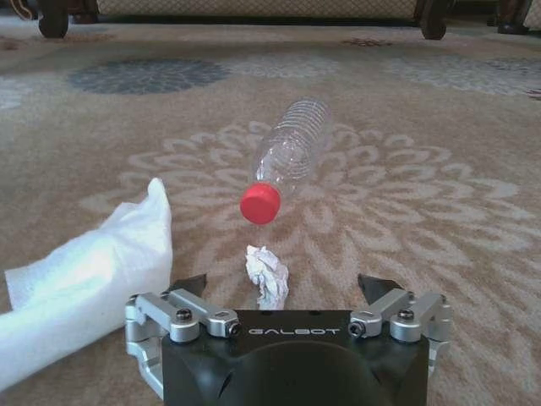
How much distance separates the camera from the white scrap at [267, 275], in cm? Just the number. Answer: 22.4
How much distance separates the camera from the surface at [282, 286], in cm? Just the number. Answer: 22.5
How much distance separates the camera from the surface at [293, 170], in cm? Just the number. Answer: 30.4
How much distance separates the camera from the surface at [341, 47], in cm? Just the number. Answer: 113.0
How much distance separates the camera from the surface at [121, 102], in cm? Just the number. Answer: 58.9
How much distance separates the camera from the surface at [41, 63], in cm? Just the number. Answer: 85.7
